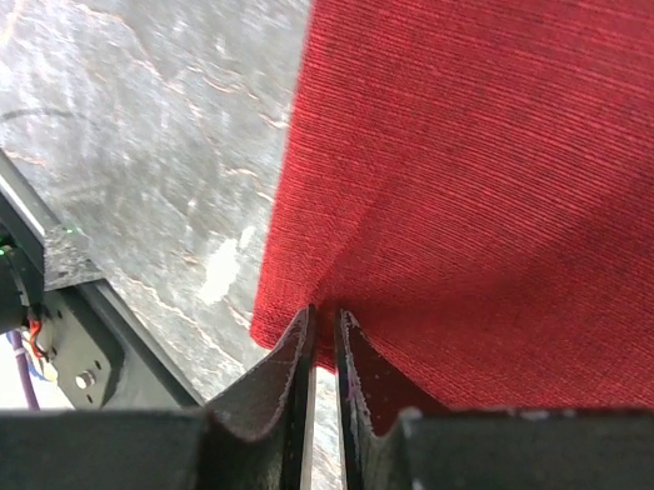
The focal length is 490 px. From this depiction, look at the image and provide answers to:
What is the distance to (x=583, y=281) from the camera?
0.357ft

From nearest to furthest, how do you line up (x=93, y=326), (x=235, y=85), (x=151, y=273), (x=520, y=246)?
(x=520, y=246) < (x=235, y=85) < (x=151, y=273) < (x=93, y=326)

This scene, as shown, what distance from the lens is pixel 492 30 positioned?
104 millimetres

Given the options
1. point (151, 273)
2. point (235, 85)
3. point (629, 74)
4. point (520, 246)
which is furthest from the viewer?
point (151, 273)

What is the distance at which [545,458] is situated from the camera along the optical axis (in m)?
0.032

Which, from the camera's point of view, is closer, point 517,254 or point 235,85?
point 517,254

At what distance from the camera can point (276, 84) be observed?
14.7cm

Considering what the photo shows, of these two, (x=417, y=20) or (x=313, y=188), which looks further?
(x=313, y=188)

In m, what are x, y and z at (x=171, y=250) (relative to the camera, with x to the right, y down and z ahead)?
(-0.067, 0.002, 0.210)

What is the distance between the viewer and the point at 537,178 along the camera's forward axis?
10.7cm

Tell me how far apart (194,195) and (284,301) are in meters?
0.060

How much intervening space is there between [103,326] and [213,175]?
143mm

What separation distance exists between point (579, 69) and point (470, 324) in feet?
0.213

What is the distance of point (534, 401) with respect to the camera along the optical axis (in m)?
0.125

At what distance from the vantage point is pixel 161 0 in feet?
0.545

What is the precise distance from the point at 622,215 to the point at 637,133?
0.055 feet

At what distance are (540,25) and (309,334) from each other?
8.8 centimetres

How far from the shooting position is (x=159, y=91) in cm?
18.2

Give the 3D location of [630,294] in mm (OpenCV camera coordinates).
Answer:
(66, 11, 104)

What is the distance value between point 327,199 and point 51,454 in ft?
0.366

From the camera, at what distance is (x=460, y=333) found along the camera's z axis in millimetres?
130

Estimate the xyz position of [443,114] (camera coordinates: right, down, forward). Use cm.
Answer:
(2.7, -3.1, 11.5)
